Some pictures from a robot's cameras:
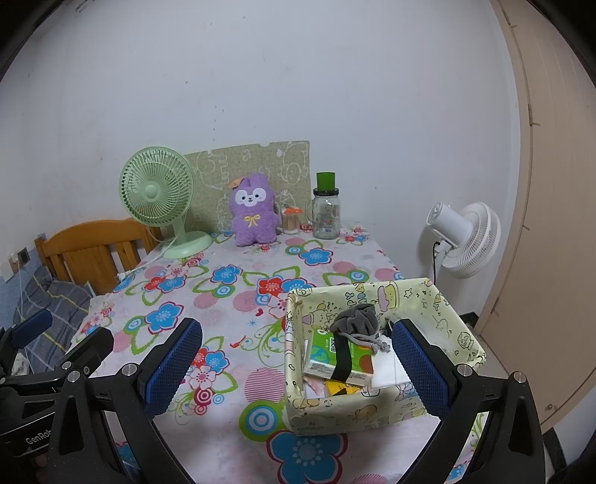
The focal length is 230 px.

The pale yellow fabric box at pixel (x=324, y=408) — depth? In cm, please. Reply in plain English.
About 14.4 centimetres from the camera.
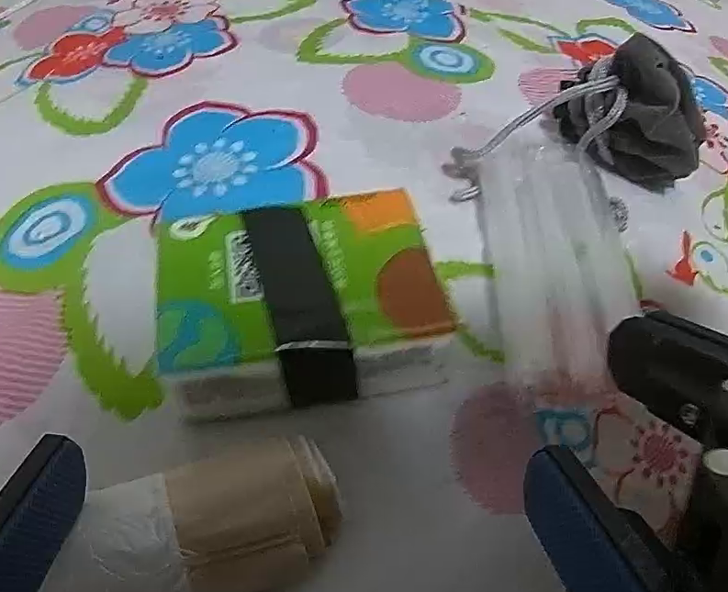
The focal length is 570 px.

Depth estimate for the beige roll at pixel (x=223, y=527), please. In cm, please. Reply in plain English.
Depth: 11.1 centimetres.
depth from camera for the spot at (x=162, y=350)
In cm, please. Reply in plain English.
The depth is 12.7 centimetres.
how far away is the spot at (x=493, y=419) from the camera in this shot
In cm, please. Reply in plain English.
Its depth is about 14.7 centimetres.
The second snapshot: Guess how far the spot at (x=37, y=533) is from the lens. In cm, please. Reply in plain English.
8.0 centimetres.
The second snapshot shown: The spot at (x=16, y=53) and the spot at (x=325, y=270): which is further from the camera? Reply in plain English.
The more distant is the spot at (x=16, y=53).
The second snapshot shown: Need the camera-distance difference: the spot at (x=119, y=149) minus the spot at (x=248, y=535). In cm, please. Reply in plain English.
About 10.1 centimetres further away.
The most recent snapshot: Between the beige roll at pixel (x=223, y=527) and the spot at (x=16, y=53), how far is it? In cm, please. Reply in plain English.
Roughly 31.4 centimetres in a straight line.
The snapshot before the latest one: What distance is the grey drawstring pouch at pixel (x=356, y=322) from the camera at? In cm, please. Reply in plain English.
That's 25.2 centimetres.
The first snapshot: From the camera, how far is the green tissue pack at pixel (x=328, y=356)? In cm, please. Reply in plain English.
The depth is 21.9 centimetres.
